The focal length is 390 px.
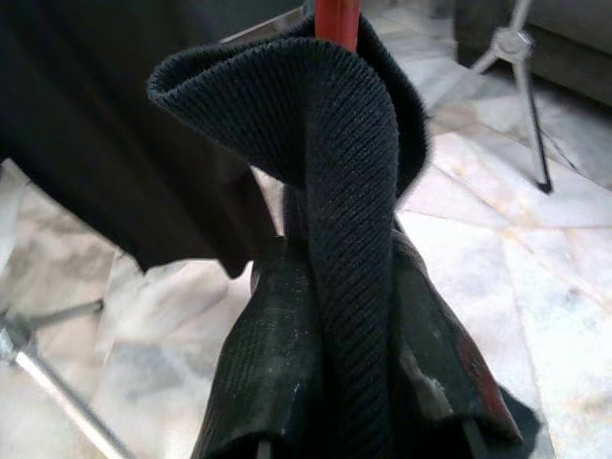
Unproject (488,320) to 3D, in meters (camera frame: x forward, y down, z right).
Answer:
(0.794, 0.191, 0.368)

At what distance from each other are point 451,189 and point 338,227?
102.4 centimetres

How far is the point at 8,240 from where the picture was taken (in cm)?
108.1

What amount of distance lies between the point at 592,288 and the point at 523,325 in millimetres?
184

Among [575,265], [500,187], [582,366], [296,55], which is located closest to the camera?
[296,55]

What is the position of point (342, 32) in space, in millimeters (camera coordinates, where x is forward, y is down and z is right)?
(70, -36, 6)

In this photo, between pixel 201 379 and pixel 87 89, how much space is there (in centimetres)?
61.6

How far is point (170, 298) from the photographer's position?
2.977 feet

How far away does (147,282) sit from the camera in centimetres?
94.1

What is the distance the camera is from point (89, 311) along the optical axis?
2.767ft

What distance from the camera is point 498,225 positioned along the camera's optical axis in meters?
0.933

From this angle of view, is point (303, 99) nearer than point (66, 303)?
Yes

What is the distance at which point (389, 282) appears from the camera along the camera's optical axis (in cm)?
6.1

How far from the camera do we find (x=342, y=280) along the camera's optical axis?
61 millimetres

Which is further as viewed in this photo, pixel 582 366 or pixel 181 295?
pixel 181 295

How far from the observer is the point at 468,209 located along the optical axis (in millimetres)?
969

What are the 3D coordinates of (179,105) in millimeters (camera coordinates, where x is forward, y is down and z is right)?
(67, -21, -23)

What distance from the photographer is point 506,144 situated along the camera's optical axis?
1.093 m

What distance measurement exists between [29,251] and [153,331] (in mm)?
482

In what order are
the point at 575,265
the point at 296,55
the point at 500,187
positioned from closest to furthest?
the point at 296,55 → the point at 575,265 → the point at 500,187

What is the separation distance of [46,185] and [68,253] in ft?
1.952

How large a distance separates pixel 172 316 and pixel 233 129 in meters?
0.890

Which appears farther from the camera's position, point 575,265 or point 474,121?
point 474,121
